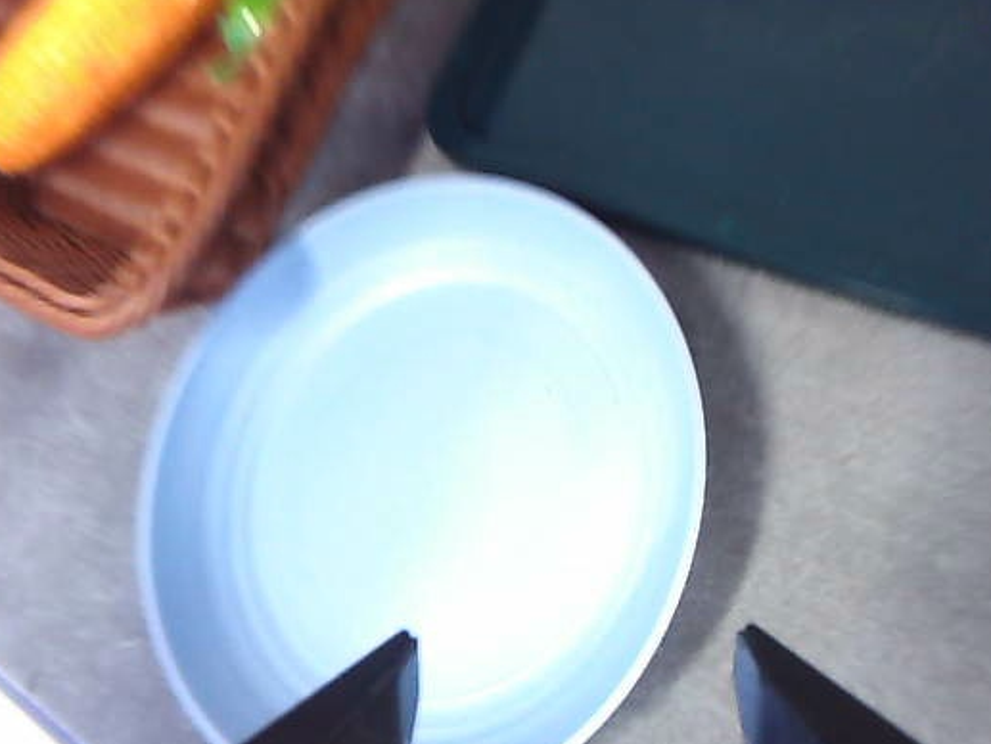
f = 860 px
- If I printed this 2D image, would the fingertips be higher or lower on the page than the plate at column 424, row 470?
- lower
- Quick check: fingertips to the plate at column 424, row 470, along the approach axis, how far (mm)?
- about 166 millimetres
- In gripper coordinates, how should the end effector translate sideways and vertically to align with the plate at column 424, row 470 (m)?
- 0.052 metres left, 0.041 metres down
